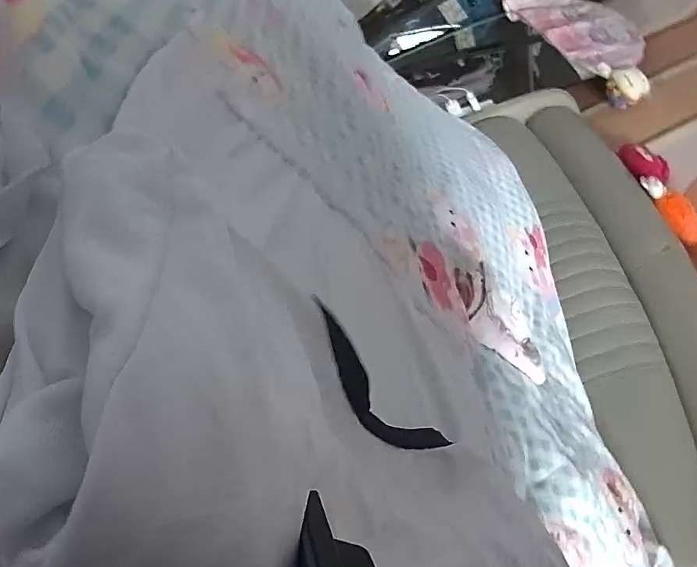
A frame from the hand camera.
Input: Which one is deeper in the image, the spot at (601, 322) or the spot at (461, 102)?
(A) the spot at (601, 322)
(B) the spot at (461, 102)
Output: B
Input: From the camera's point of view, is the spot at (499, 341) more than 41 inches away?
(A) No
(B) Yes
Output: A
Input: If I drew a straight line from the spot at (404, 199) to the spot at (357, 50), how long would it be?
(A) 16.6 inches
(B) 24.2 inches
Output: B
Input: Say the depth of the spot at (404, 199).
(A) 25.8 inches
(B) 15.3 inches
Output: A
Input: Can you measure the spot at (601, 322) to the spot at (584, 158)?
(A) 12.6 inches
(B) 6.7 inches
(C) 23.8 inches
Output: C
Input: camera to the spot at (357, 50) distance pls
(A) 42.3 inches
(B) 185.2 inches
(C) 69.2 inches
(D) 113.2 inches
Output: A
Input: What's the camera depth reading for the spot at (584, 158)?
(A) 53.5 inches
(B) 30.3 inches
Output: A
